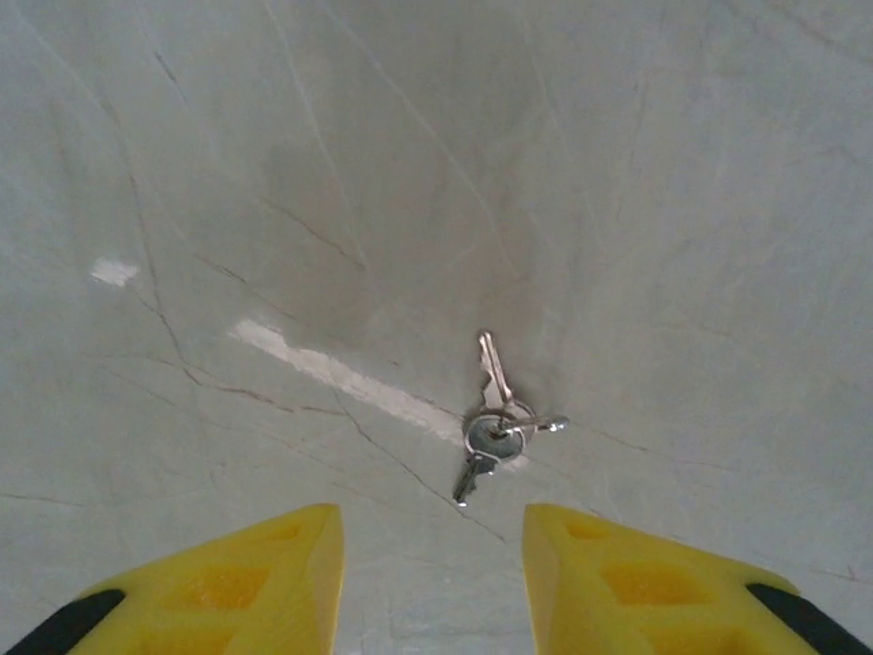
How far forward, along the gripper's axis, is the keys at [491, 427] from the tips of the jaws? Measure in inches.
1.4
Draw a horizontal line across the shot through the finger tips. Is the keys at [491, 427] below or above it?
above
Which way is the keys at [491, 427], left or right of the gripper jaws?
right
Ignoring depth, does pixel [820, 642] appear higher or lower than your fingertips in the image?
lower
